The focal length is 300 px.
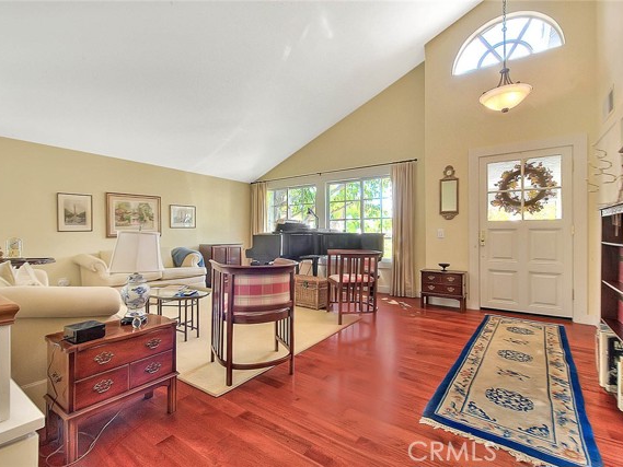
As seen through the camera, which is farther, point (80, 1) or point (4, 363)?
point (80, 1)

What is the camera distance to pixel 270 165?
709 cm

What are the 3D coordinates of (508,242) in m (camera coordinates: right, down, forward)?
(2.69, 0.12, 4.24)

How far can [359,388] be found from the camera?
2.17m

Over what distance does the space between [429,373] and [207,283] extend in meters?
4.99

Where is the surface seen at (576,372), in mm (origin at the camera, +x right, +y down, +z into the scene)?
(2092, 1101, 2469)

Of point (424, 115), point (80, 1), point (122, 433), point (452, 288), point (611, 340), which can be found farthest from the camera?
point (424, 115)

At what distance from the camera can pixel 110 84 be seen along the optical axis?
11.9ft

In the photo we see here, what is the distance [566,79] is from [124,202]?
6.87 metres

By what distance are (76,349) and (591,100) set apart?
5.52 meters

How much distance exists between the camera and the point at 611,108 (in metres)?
3.19

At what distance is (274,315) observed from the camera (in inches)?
90.5

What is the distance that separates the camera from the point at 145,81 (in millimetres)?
3752

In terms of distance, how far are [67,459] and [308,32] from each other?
4.51 meters

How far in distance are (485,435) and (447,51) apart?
496 centimetres

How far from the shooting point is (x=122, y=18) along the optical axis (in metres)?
2.91

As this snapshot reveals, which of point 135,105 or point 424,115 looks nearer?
point 135,105

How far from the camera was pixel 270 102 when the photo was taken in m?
4.94

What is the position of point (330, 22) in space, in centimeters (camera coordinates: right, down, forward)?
(22, -264, 377)

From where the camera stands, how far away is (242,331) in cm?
336

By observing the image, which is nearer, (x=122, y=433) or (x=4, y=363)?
(x=4, y=363)

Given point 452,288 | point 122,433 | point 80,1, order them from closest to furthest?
point 122,433, point 80,1, point 452,288

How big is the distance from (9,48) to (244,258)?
17.5 ft
